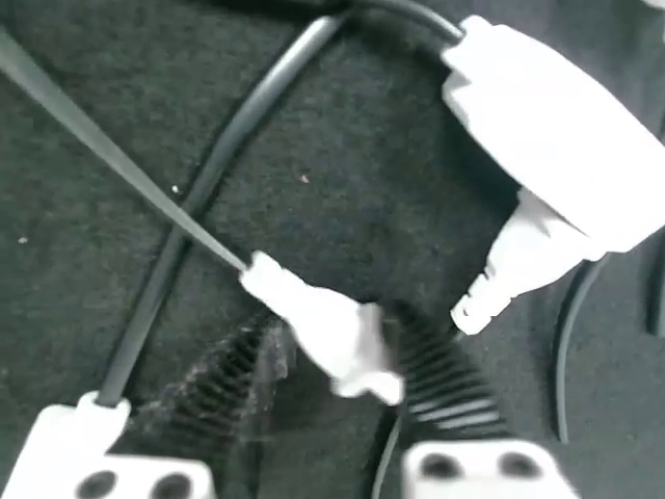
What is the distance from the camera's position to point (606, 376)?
191 mm

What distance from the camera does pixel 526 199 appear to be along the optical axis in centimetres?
11.5

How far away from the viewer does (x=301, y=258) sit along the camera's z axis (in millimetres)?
123

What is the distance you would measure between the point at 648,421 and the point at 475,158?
17.8cm

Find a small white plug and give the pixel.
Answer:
(313,306)

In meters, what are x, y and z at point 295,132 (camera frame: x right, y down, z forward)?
(-0.007, -0.025, 0.108)

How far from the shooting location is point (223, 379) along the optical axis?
9.5cm

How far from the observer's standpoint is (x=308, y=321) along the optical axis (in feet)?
0.390

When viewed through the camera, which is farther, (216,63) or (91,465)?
(216,63)

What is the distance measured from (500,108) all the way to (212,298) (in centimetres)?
8.1

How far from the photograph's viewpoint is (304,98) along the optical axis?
0.347ft

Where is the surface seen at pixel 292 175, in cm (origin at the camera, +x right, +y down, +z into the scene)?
(-0.8, -1.6, 11.3)

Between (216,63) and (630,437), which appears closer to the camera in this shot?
(216,63)

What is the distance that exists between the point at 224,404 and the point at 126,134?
0.190 ft

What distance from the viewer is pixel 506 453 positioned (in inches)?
3.01

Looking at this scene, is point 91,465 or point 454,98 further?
point 454,98

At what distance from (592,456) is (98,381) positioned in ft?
0.698

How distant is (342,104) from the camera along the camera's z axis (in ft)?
0.357

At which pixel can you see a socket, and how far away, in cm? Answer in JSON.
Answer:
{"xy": [551, 136], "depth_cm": 9.9}
